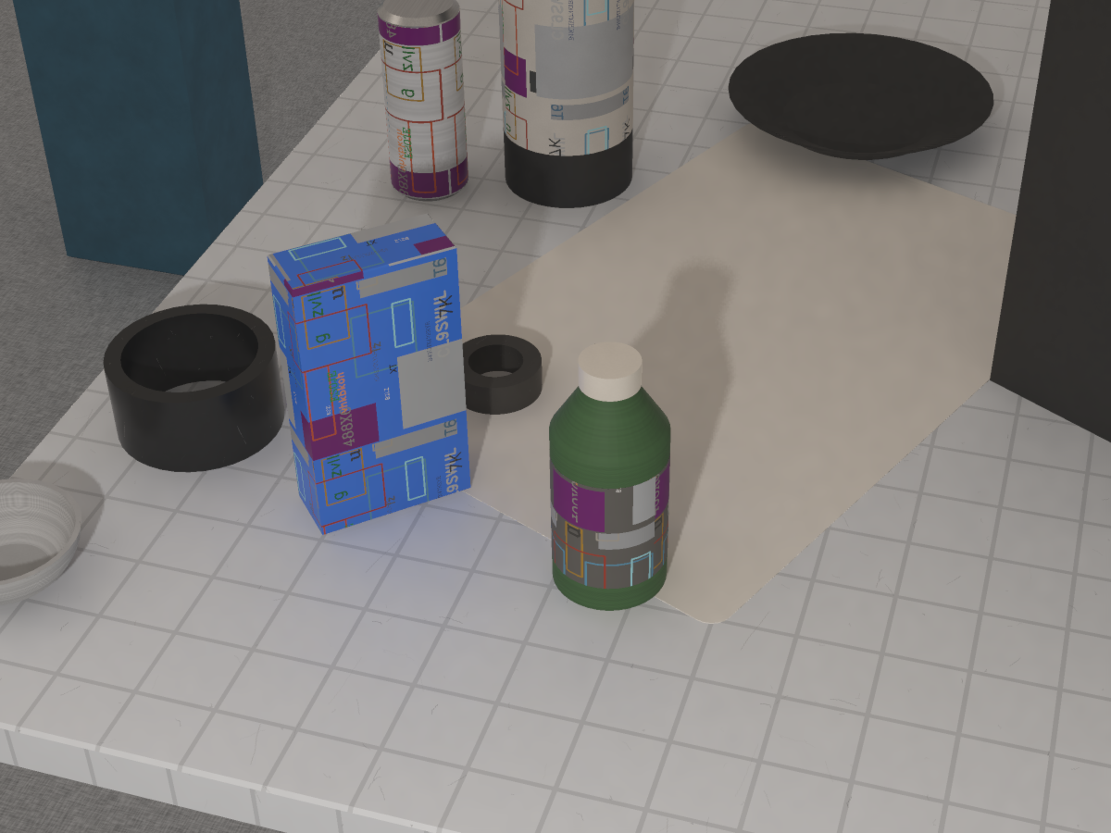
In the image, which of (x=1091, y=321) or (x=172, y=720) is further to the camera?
(x=1091, y=321)

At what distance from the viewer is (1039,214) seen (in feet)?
3.20

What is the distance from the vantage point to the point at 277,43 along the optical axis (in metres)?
3.44

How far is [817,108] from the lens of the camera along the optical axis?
1313 millimetres

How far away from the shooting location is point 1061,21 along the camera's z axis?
911 mm

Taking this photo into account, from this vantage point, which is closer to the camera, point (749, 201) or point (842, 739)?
point (842, 739)

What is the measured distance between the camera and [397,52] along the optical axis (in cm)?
116.0

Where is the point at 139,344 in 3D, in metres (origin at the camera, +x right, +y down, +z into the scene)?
(-0.236, -0.041, 1.028)

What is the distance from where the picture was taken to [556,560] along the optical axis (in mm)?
908

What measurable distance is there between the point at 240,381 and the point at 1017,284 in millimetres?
433

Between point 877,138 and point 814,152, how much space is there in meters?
0.05

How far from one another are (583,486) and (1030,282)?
0.999ft

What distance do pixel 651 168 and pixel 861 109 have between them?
0.563 ft

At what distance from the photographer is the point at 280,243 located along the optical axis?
1187 millimetres

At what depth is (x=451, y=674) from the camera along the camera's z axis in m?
0.87

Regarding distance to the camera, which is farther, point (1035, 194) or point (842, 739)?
point (1035, 194)

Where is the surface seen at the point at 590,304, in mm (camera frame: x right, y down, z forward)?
(22, -70, 1124)
